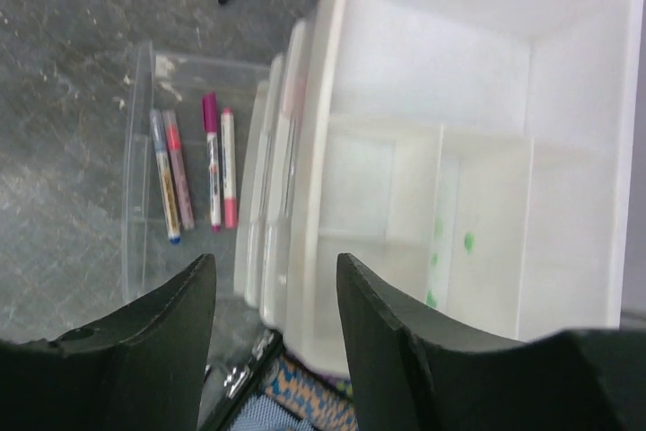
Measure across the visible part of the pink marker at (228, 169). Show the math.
Actual size ≈ 12.5 cm
Edges: (226, 108), (231, 228)
Size in the image = sqrt((231 - 226)^2 + (228 - 108)^2) = 120 px
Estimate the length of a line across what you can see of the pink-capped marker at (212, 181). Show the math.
Actual size ≈ 14.1 cm
Edges: (209, 93), (215, 231)
Size in the image = sqrt((215 - 209)^2 + (231 - 93)^2) = 138 px
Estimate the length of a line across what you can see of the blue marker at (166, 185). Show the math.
Actual size ≈ 13.5 cm
Edges: (155, 110), (175, 243)
Size in the image = sqrt((175 - 155)^2 + (243 - 110)^2) = 134 px
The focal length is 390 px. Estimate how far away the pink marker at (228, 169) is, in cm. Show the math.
Depth = focal length * actual size / size in the image = 390 * 12.5 / 120 = 40.6 cm
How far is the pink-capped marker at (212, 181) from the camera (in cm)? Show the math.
Depth = focal length * actual size / size in the image = 390 * 14.1 / 138 = 39.8 cm
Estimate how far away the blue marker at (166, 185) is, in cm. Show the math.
Depth = focal length * actual size / size in the image = 390 * 13.5 / 134 = 39.3 cm
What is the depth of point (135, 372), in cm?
6.5
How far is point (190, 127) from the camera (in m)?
0.409
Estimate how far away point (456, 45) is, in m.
0.257
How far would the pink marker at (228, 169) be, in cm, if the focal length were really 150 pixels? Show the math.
Depth = focal length * actual size / size in the image = 150 * 12.5 / 120 = 15.6 cm
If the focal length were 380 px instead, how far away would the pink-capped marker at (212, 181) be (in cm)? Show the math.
Depth = focal length * actual size / size in the image = 380 * 14.1 / 138 = 38.8 cm
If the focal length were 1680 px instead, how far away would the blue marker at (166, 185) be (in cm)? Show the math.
Depth = focal length * actual size / size in the image = 1680 * 13.5 / 134 = 169.3 cm
